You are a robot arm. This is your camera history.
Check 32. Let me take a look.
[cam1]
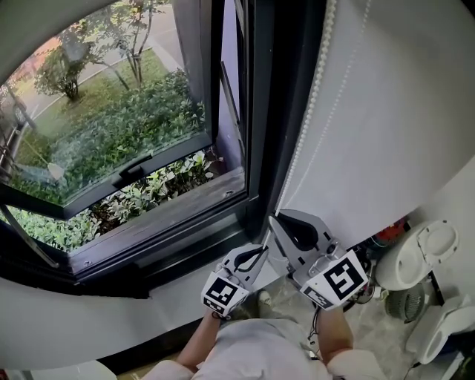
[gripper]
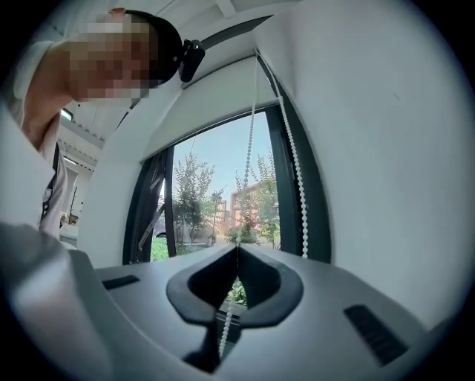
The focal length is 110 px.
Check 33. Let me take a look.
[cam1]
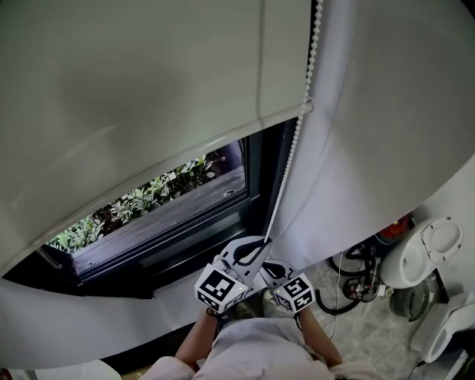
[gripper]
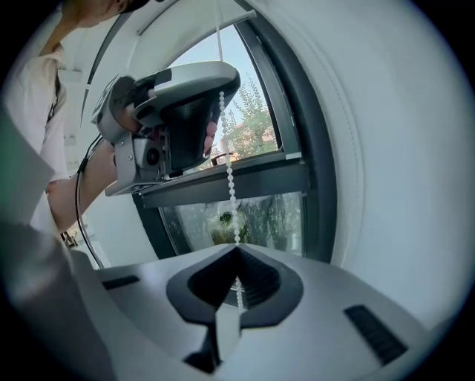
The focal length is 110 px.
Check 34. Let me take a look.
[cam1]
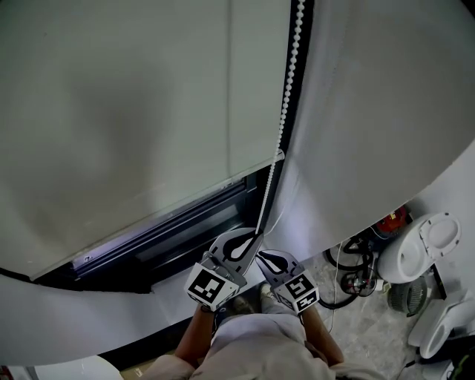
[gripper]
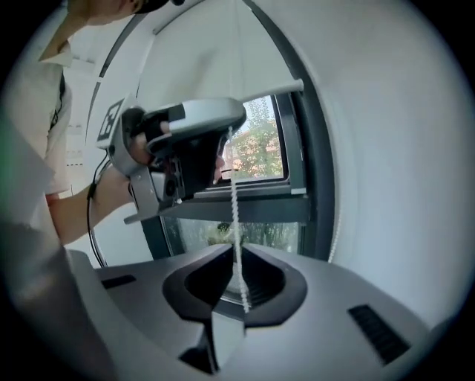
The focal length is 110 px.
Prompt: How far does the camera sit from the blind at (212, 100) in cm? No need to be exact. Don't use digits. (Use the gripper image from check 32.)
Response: Forty-three centimetres

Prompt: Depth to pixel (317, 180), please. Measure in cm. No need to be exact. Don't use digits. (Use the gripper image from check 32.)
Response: Seventeen centimetres

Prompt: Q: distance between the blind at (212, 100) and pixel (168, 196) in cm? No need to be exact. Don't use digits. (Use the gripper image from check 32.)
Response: Fifty-nine centimetres

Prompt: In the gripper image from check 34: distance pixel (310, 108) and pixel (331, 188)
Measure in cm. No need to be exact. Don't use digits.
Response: Fifteen centimetres

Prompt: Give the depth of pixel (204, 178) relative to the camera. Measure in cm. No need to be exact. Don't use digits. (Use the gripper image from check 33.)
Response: Thirty centimetres

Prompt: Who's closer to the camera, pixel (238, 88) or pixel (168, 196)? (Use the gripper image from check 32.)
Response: Pixel (238, 88)

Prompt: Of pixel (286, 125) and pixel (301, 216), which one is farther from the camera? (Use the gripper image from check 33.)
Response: Pixel (301, 216)

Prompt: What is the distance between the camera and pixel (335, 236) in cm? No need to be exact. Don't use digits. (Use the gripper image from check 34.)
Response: Sixteen centimetres

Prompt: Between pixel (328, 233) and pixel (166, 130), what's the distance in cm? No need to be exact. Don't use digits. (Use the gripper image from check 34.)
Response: Thirty centimetres

